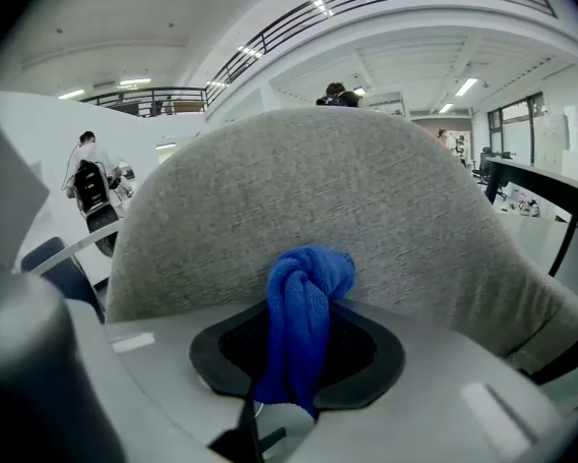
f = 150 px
Between the spot at pixel (x=204, y=271) and the blue cloth at pixel (x=305, y=300), the distance is 6.5 centimetres.
The camera is separated from the spot at pixel (x=216, y=118) by 319.3 centimetres.
The z-distance from the camera to the spot at pixel (x=308, y=103) is 344.7 centimetres.
In this image, the depth of the spot at pixel (x=202, y=186) is roughly 8.7 centimetres.
In this image, the depth of the spot at pixel (x=256, y=163) is roughly 8.9 centimetres.
The blue cloth at pixel (x=305, y=300) is at a depth of 7.9 centimetres.
The direct distance between the spot at pixel (x=202, y=186) and the spot at pixel (x=256, y=163) works out to 3.7 centimetres.
